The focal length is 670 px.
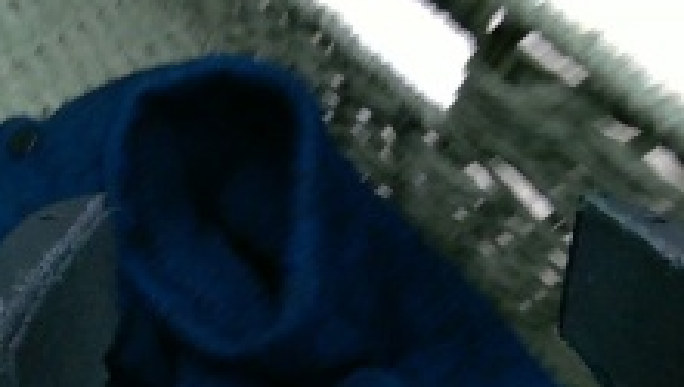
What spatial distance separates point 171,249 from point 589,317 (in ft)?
0.376

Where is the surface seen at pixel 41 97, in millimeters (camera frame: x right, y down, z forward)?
(-107, -34, 230)

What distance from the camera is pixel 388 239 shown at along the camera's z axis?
0.197 m

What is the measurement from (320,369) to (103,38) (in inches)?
5.87

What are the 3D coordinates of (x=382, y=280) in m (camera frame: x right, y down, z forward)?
(0.011, 0.025, 0.194)

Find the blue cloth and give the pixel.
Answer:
(246, 335)

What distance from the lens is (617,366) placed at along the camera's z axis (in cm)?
9.3

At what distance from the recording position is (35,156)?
0.188 metres

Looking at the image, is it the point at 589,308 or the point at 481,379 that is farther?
the point at 481,379

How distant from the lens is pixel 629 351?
0.091 m

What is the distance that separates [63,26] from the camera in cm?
24.4

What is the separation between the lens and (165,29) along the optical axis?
246 mm

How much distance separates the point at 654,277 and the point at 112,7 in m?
0.221

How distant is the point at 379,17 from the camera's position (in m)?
0.267

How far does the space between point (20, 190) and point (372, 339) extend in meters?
0.108

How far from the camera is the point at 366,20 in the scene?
0.870 ft
